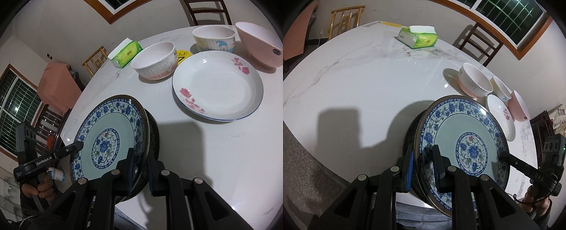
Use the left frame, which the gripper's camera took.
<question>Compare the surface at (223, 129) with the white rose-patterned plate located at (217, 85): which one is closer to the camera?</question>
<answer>The surface at (223, 129)</answer>
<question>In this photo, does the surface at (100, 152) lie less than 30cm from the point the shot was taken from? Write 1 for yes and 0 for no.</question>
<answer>1</answer>
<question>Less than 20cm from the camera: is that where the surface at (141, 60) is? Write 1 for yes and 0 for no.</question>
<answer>0</answer>
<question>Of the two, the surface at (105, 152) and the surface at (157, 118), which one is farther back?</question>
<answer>The surface at (157, 118)</answer>
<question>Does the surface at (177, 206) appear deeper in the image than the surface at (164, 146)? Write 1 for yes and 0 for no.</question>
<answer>0</answer>
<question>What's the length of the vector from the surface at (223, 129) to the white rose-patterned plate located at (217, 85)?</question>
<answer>8.8cm</answer>
